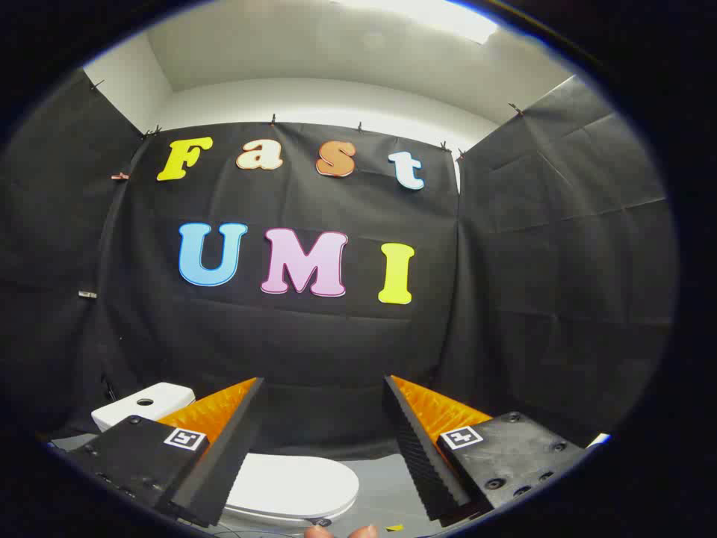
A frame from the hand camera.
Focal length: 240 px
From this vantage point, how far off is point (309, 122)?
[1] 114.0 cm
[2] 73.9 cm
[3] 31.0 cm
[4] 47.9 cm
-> [1]
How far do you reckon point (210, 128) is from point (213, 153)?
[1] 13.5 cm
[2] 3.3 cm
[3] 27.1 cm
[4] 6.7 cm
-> [3]
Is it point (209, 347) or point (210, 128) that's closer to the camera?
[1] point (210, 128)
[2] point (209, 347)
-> [2]
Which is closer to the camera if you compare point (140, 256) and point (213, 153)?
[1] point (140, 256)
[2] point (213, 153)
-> [1]
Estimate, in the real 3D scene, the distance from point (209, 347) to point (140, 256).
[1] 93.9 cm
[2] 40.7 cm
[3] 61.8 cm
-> [3]
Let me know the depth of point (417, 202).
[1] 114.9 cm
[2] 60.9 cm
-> [1]
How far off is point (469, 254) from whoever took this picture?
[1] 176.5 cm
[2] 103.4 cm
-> [2]
